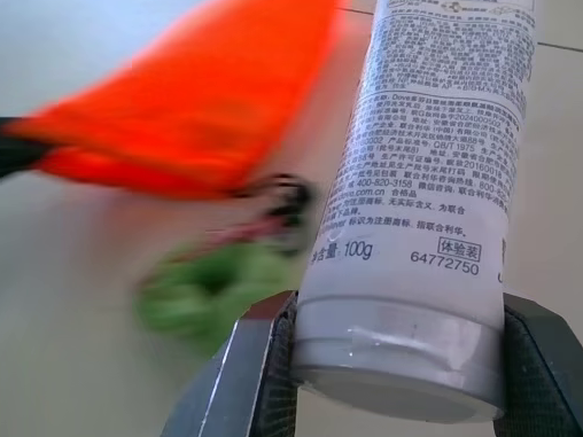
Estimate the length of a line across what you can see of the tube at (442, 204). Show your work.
Real span ≈ 3.6 cm
Endpoints: (329, 195), (507, 210)
Span in pixels = √((507 - 329)² + (210 - 195)²) = 179 px
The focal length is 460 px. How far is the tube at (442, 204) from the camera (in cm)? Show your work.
Depth = focal length · real span / span in pixels = 460 · 3.6 / 179 = 9.3 cm
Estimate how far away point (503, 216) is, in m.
0.09
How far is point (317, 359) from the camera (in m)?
0.07
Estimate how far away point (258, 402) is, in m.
0.06
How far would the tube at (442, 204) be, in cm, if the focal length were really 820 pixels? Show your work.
Depth = focal length · real span / span in pixels = 820 · 3.6 / 179 = 16.5 cm
